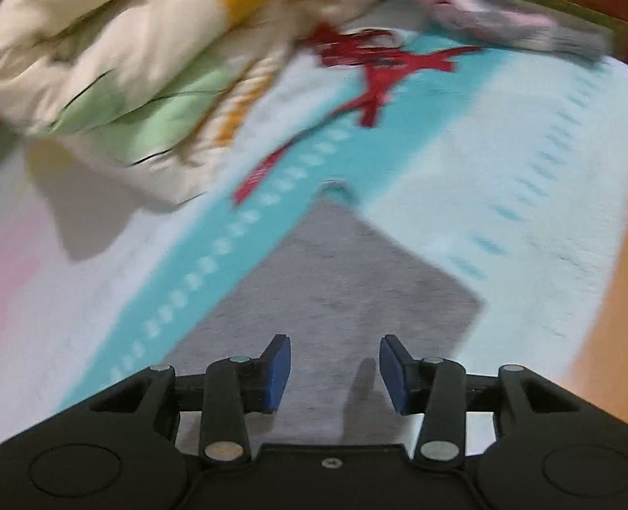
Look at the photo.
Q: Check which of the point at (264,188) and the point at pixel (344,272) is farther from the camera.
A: The point at (264,188) is more distant.
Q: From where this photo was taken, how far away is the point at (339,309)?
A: Roughly 21.2 cm.
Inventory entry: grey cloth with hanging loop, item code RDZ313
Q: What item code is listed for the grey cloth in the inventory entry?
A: RDZ313
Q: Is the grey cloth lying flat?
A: Yes, mostly flat.
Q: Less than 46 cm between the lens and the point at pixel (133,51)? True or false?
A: true
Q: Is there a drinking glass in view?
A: No, there isn't.
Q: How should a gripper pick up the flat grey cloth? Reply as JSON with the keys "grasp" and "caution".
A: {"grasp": "pinch the loop or a corner of the cloth and lift slowly", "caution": "avoid catching the sheet underneath"}
